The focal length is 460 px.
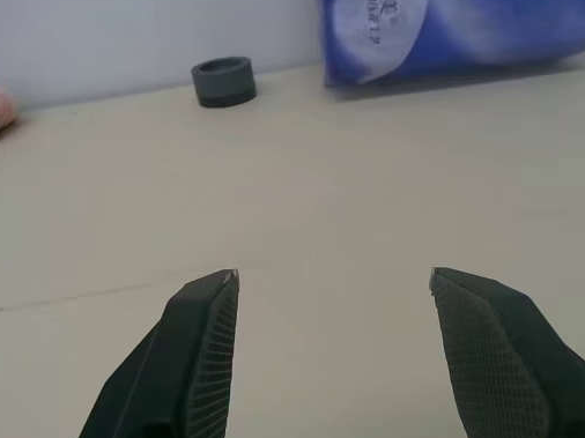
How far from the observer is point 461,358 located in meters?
0.08

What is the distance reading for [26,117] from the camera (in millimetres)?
539

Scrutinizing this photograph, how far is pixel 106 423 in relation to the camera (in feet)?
0.20

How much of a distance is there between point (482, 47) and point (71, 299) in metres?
0.37

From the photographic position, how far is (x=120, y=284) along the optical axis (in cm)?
22.6

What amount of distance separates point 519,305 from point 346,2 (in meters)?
0.38

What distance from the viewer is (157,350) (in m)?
0.07

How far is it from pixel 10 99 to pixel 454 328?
0.56 metres

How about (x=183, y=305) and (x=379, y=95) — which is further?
(x=379, y=95)

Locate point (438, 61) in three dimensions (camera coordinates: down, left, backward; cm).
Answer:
(-13.6, -12.6, -39.9)

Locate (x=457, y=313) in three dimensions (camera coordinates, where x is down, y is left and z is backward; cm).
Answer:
(1.8, -3.2, -8.7)

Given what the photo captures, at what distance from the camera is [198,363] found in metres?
0.07

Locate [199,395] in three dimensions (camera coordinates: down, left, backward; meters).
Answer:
(0.026, 0.014, -0.066)

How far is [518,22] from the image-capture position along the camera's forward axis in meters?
0.39

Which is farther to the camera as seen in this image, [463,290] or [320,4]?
[320,4]

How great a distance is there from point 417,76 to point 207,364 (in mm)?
397

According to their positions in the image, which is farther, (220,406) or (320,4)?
(320,4)

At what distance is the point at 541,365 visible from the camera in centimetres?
6.2

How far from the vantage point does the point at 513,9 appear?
0.39 meters

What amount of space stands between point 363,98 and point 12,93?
16.20 inches
